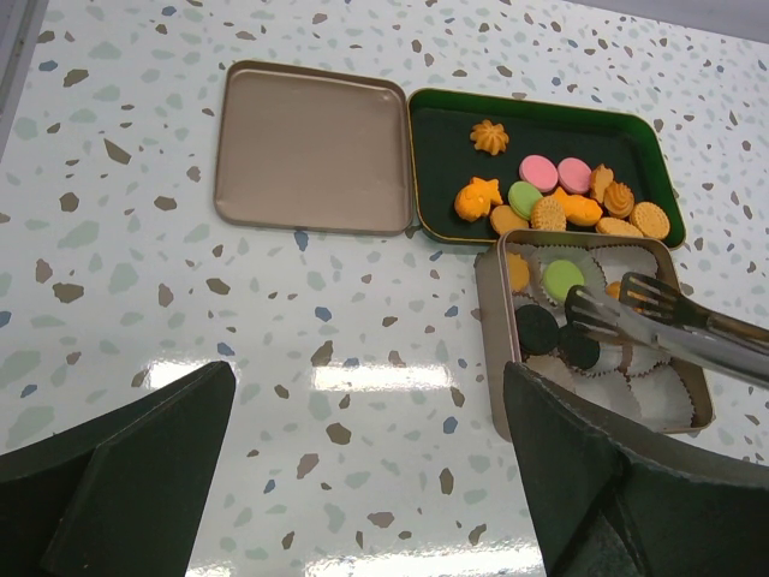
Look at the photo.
Answer with one object name: which is closer to the gripper's fingertips, the green tray located at x=439, y=134 or the tan tin located at x=488, y=307?

tan tin

Looking through the camera, how would the cookies located at x=538, y=172 have to move, left/right, up/down and forward/back, to end up at the green tray located at x=439, y=134? (Unit: m) Use signs: + is right and down and forward.

[-0.109, -0.042, 0.000]

The tan tin located at x=488, y=307: which way does the tan lid have to move to get there, right or left?

right

To bring the tan tin located at x=488, y=307 over to the tan lid, does the robot need to move it down or up in the image?

up

